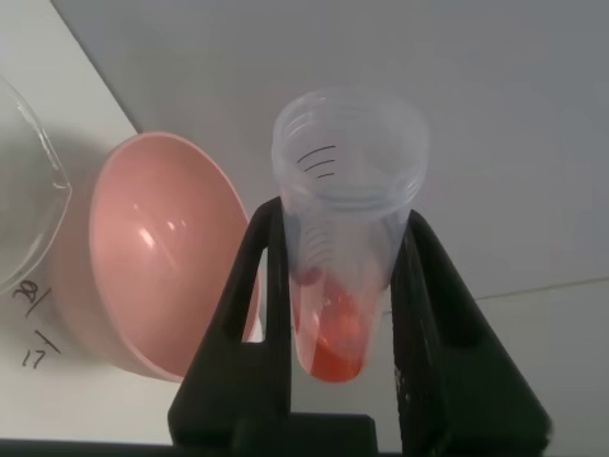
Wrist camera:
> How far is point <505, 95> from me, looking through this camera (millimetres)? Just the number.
267
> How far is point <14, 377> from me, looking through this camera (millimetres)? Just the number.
207
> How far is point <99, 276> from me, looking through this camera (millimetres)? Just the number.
177
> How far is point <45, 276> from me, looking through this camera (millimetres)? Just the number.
232
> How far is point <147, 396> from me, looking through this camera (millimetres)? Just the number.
280
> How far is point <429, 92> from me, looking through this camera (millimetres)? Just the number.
274
